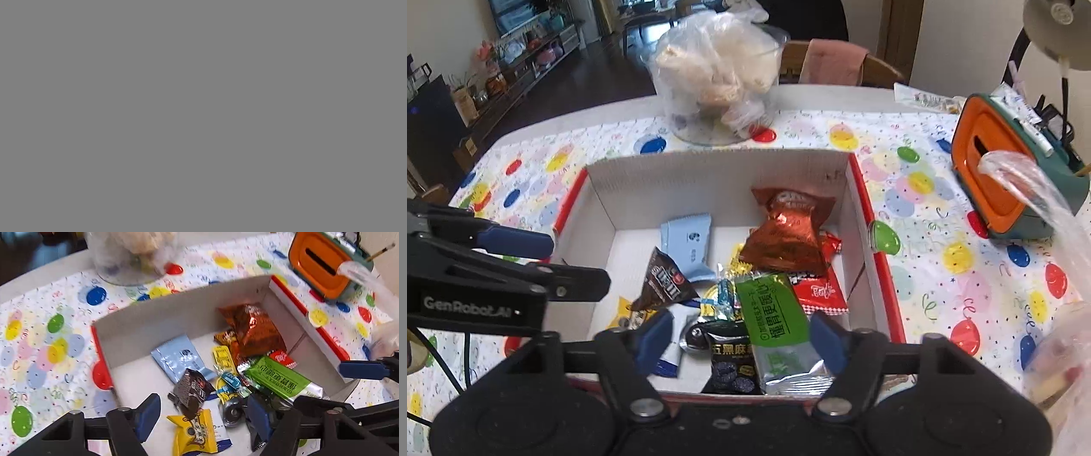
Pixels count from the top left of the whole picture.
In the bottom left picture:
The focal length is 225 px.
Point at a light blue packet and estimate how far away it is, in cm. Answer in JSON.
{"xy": [177, 358], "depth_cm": 32.5}
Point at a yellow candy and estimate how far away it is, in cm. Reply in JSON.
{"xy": [195, 432], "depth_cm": 25.1}
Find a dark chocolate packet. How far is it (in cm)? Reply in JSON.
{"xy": [192, 390], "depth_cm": 26.8}
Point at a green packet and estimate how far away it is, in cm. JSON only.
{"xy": [278, 378], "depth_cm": 27.9}
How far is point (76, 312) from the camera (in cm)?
37.6
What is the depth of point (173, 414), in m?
0.30
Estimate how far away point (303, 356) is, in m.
0.33
